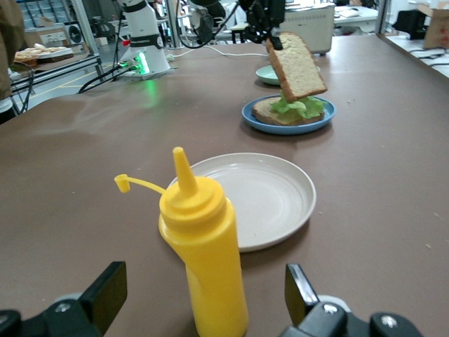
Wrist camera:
Can you tell me how I should move the hand, sideways, vertically and forward or back, to get to the yellow bottle seen at (197, 220)? Give it in centimetres. -> It's 0.4 cm left, 3.5 cm up and 1.7 cm back.
